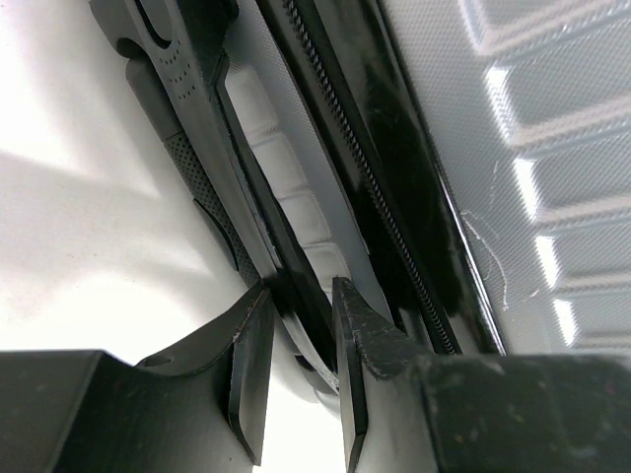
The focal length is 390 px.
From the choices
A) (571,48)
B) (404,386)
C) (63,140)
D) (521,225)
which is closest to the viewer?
(404,386)

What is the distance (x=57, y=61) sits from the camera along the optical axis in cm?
15.5

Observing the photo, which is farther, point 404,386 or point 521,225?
point 521,225

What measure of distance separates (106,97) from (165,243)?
0.228 ft

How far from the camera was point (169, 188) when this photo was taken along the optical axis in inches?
7.35

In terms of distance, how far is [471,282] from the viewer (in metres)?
0.111

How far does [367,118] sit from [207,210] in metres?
0.089

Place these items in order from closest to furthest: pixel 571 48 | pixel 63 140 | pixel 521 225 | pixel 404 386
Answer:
pixel 404 386 → pixel 571 48 → pixel 521 225 → pixel 63 140

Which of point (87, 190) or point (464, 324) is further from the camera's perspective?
point (87, 190)

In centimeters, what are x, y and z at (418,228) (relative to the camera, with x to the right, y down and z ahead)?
(2.8, -0.4, 10.9)

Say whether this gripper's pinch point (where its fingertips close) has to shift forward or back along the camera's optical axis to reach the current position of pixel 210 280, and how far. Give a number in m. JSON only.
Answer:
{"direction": "forward", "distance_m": 0.050}

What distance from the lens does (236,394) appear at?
78mm

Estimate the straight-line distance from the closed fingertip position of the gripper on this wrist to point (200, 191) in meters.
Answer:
0.056

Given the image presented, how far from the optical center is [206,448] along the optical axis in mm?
65

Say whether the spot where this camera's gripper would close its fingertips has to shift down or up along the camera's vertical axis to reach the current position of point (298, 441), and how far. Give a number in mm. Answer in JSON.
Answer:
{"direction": "down", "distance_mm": 107}

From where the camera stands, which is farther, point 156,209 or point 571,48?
point 156,209

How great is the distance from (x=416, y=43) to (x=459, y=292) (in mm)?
68

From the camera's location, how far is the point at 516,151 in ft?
0.299

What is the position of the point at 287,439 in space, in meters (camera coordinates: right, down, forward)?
(-0.018, 0.117, 0.229)

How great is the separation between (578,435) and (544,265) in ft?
0.279

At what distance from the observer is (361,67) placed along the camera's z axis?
94 mm

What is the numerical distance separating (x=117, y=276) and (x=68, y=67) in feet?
0.292

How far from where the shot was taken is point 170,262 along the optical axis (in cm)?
18.3

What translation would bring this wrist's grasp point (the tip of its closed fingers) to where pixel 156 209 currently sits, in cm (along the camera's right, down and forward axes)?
(-7.0, -3.2, 3.1)

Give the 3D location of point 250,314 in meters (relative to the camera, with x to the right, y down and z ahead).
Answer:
(-0.018, 0.019, 0.102)

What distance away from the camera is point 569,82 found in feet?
0.259

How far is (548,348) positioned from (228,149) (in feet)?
0.379
